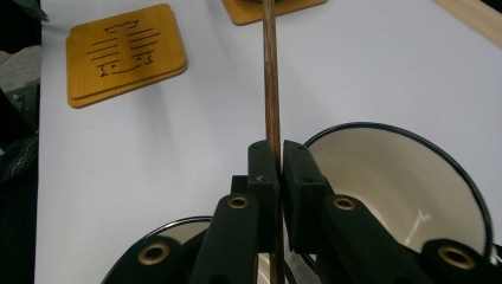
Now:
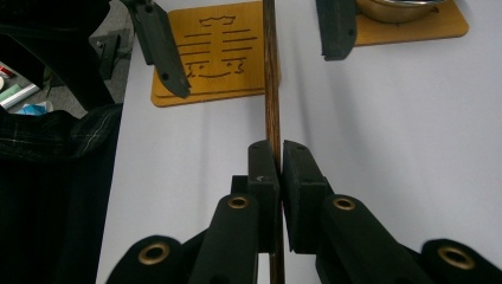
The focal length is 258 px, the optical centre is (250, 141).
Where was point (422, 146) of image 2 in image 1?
[310, 84]
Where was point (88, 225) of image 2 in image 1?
[24, 247]
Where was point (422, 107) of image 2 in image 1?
[305, 57]
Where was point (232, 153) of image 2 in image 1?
[155, 128]
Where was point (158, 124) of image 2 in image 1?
[79, 123]
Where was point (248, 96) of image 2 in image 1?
[161, 80]
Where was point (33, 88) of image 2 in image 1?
out of view
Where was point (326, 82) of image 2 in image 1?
[226, 55]
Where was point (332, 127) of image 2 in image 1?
[237, 87]
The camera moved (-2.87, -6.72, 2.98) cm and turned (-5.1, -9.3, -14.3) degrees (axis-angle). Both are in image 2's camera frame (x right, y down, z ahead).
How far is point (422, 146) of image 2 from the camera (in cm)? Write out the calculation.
Same point in image 1: (310, 84)
Lens distortion: small
Corrected for the turn = (310, 84) rotated by (5.1, 9.3, 14.3) degrees = (374, 79)
Shift in y = 79 - 146 = -67 px
Pixels from centre = 79 - 141 = -62 px
Depth = (focal length * move down - pixels from centre * move ahead) / shift = (258 * (-6.72) - (-62) * 2.98) / (-67) = (-1733.76 - (-184.76)) / (-67) = -1549 / (-67) = 23.1 cm
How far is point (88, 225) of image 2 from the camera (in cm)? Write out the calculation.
Same point in image 1: (24, 247)
Lens distortion: small
Corrected for the turn = (24, 247) rotated by (5.1, 9.3, 14.3) degrees = (80, 165)
Shift in y = 165 - 225 = -60 px
Pixels from centre = 165 - 141 = 24 px
Depth = (focal length * move down - pixels from centre * move ahead) / shift = (258 * (-6.72) - 24 * 2.98) / (-60) = (-1733.76 - 71.52) / (-60) = -1805.28 / (-60) = 30.1 cm
